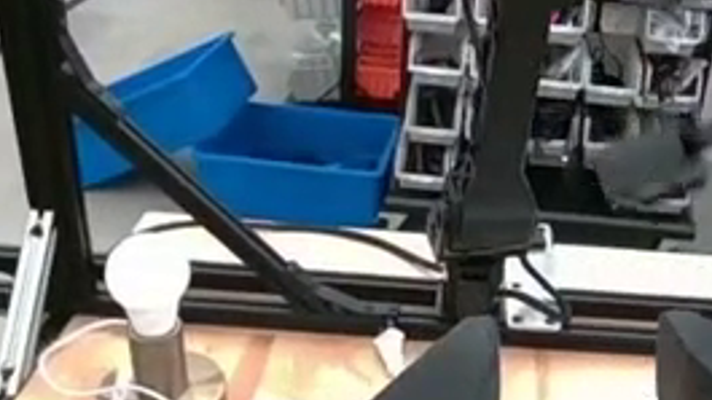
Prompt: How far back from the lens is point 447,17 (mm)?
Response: Its depth is about 2402 mm.

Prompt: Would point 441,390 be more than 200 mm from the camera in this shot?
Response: no

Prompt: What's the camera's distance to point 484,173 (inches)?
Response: 27.0 in, roughly.

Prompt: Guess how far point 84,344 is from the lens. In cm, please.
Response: 79.8 cm or so.

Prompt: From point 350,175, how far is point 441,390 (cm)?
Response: Close to 243.6 cm.

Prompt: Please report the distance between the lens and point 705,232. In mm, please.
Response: About 2679 mm from the camera.

